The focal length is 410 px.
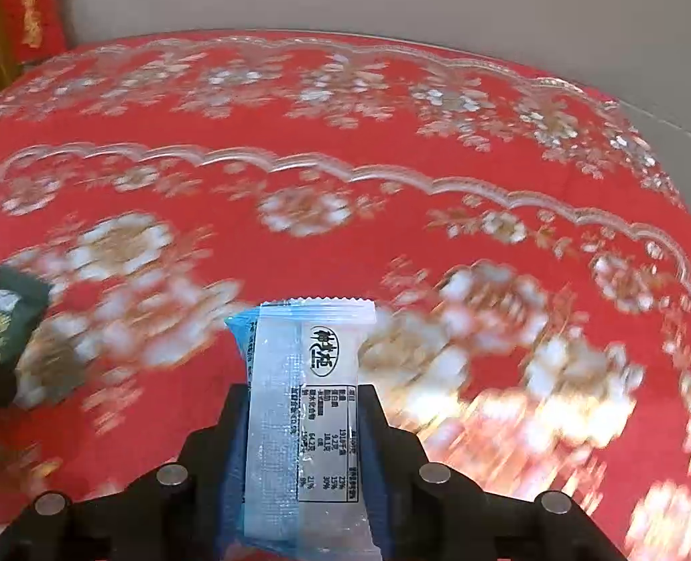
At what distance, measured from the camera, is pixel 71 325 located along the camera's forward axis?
0.169 meters

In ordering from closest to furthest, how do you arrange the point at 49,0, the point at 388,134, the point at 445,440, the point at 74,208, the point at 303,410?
the point at 303,410
the point at 445,440
the point at 74,208
the point at 388,134
the point at 49,0

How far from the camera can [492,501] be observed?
70 mm

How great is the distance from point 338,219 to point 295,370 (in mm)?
131

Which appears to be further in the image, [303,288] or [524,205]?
[524,205]

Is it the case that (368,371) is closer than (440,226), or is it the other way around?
(368,371)

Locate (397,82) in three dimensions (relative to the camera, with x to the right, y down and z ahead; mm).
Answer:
(54, -191, 365)

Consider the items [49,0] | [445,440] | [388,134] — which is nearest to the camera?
[445,440]

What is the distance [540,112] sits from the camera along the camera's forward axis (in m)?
0.356

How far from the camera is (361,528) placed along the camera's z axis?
87mm

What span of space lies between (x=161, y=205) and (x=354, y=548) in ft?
0.698

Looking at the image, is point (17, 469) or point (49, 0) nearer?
point (17, 469)

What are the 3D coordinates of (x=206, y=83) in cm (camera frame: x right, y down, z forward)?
(-12.9, -19.2, 34.9)

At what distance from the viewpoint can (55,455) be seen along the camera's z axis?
127 millimetres

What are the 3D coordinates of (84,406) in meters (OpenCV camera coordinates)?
(-0.110, 0.054, 0.144)

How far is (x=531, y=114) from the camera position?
34.9cm

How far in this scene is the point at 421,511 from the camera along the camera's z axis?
69 millimetres

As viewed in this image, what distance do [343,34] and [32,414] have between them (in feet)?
1.671

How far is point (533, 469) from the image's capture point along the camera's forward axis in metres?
0.143

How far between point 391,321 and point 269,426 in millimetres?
96

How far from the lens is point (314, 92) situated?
1.099 ft

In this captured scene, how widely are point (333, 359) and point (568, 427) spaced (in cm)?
11.8

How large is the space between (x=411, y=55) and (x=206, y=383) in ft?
1.381
